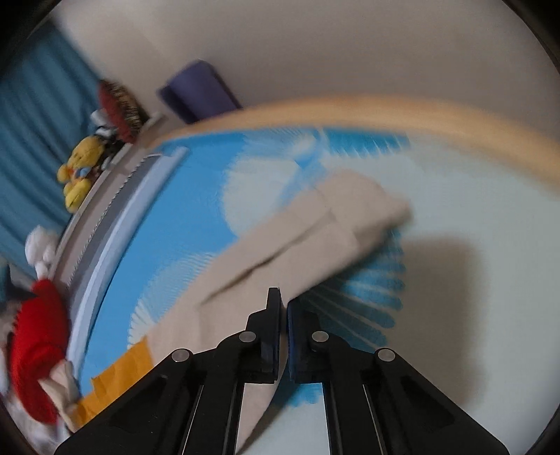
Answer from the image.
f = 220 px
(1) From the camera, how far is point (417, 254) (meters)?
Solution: Estimated at 0.148 m.
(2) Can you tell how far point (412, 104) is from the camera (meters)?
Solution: I'd estimate 0.188 m.
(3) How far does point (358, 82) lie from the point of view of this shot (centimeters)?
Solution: Looks like 46.1 cm.
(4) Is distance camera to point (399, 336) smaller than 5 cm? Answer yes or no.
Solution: No
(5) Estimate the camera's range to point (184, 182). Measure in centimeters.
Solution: Roughly 41.7 cm.
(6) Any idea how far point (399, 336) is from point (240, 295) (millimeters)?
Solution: Roughly 136 mm.
